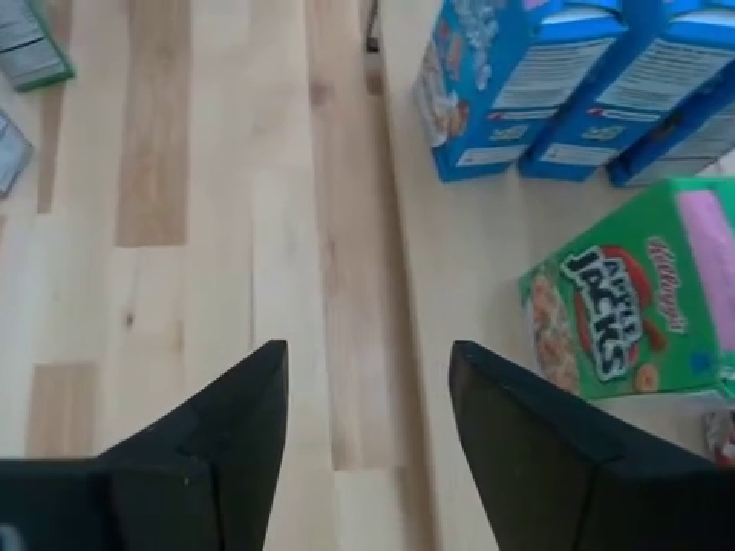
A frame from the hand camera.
**How far sideways must you move the gripper to be aligned with the blue cereal box at pixel 513,52?
[A] right: 66 millimeters
[B] left: 66 millimeters**
[A] right: 66 millimeters

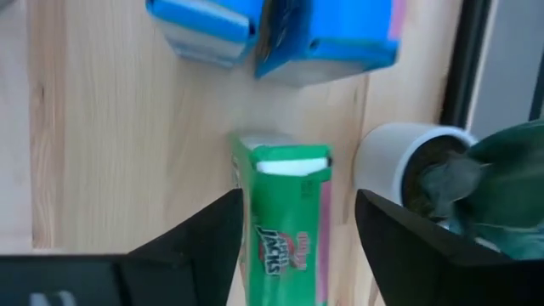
**How far sideways must you move the gripper to be aligned with the blue box at pixel 208,26?
[A] right: 33 millimeters
[B] left: 33 millimeters**
[B] left: 33 millimeters

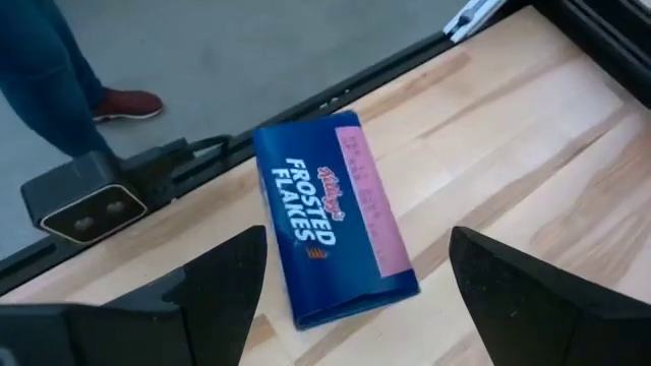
**How far sideways must you move the gripper to be aligned with the blue cereal box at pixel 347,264?**
left: 5 millimeters

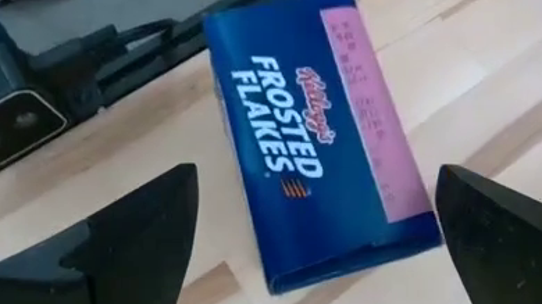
**How far sideways must you move the gripper to be aligned with the blue cereal box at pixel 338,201?**
right: 3 millimeters

